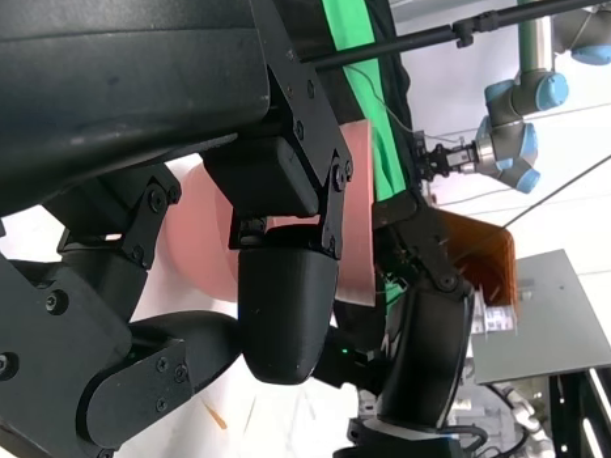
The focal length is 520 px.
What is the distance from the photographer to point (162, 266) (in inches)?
14.60

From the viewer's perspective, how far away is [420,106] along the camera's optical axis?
2.031 meters

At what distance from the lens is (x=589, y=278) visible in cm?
232.5

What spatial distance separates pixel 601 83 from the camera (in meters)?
1.978

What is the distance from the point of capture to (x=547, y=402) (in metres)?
4.390

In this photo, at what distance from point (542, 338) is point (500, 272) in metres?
0.452

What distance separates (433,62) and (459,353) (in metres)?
1.830

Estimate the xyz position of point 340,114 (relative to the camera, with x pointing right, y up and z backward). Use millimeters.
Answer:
(63, 207, -957)

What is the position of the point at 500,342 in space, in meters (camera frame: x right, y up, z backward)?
(0.573, -0.336, -1.541)

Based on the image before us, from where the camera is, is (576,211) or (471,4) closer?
(471,4)

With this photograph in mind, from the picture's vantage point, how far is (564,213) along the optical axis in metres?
2.205

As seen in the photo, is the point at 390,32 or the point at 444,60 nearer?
the point at 390,32

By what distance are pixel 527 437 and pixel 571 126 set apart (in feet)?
5.292

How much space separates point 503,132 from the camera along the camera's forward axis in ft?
4.247

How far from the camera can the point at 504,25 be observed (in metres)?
0.795

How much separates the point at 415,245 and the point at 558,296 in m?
1.474

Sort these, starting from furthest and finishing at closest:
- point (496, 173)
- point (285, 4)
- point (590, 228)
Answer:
point (590, 228) > point (496, 173) > point (285, 4)

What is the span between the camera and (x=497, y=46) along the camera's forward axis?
6.184 feet

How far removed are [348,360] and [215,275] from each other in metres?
0.118

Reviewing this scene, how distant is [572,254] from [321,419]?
1.974 m

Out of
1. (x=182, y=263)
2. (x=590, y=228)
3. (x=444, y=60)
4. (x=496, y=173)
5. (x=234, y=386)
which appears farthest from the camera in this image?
(x=590, y=228)

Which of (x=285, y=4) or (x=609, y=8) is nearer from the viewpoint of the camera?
(x=285, y=4)

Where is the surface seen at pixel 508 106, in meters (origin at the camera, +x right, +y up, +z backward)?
(0.479, 0.289, -1.263)
